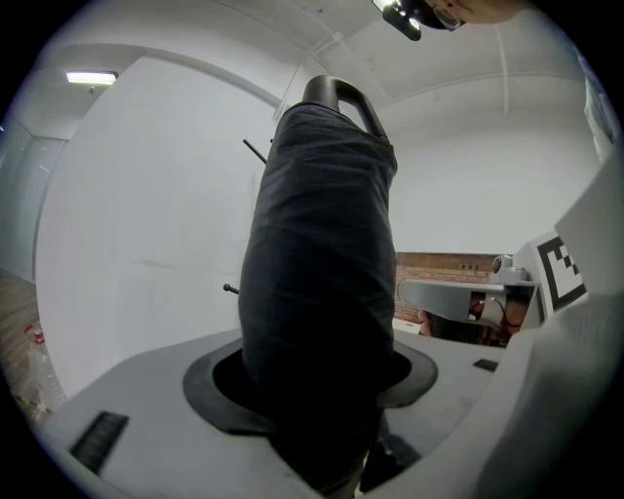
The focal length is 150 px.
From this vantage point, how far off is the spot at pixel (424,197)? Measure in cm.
140.7cm
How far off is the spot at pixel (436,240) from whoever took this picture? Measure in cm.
127.2cm
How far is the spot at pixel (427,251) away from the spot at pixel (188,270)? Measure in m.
1.910m
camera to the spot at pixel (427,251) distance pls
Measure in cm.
131.1cm
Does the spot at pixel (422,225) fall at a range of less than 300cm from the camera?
yep
